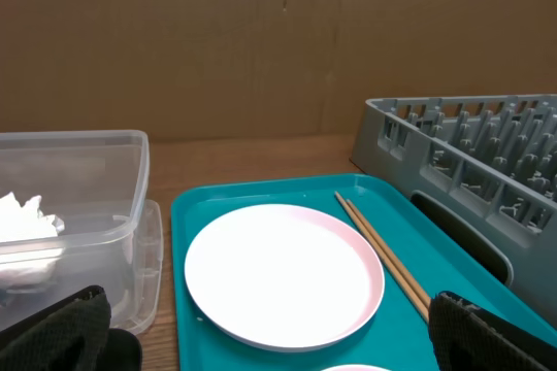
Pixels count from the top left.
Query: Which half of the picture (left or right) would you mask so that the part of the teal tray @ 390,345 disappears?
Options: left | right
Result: right
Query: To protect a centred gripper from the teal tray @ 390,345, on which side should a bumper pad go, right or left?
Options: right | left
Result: right
